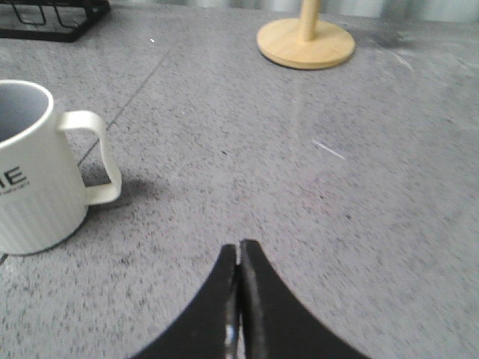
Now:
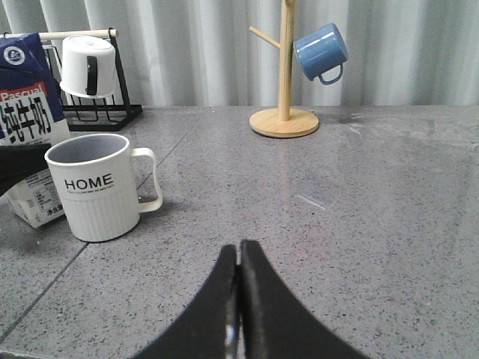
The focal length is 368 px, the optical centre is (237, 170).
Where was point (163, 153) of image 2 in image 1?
[133, 86]
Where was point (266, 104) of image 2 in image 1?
[282, 8]
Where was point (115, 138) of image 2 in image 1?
[34, 90]
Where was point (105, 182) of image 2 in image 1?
[12, 182]
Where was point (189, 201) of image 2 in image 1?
[165, 180]
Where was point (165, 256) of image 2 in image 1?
[119, 292]
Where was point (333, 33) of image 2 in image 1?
out of view
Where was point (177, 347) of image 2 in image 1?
on the gripper
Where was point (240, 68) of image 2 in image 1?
out of view
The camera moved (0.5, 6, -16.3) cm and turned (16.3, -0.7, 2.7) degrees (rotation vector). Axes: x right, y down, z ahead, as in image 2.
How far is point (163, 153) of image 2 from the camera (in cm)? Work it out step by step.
In image 1: (133, 86)
Lens distortion: small
Without the rotation = (133, 86) rotated by (-16.3, 0.7, -2.7) degrees = (139, 197)
Parallax in y = 197 − 153 = 44 px
Pixels from centre = 197 − 170 = 27 px
Depth = (focal length × move down − pixels from centre × move ahead) ÷ parallax = (368 × 6 − 27 × (-16.3)) ÷ 44 = (2208 − (-440.1)) ÷ 44 = 2648.1 ÷ 44 = 60.2 cm
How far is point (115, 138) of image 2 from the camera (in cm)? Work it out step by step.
In image 1: (34, 90)
Lens distortion: small
Without the rotation = (34, 90) rotated by (-16.3, 0.7, -2.7) degrees = (42, 205)
Parallax in x = 42 − 115 = -73 px
Pixels from centre = 42 − 237 = -195 px
Depth = (focal length × move right − pixels from centre × move ahead) ÷ parallax = (368 × 0.5 − (-195) × (-16.3)) ÷ (-73) = (184 − 3178.5) ÷ (-73) = -2994.5 ÷ (-73) = 41.0 cm
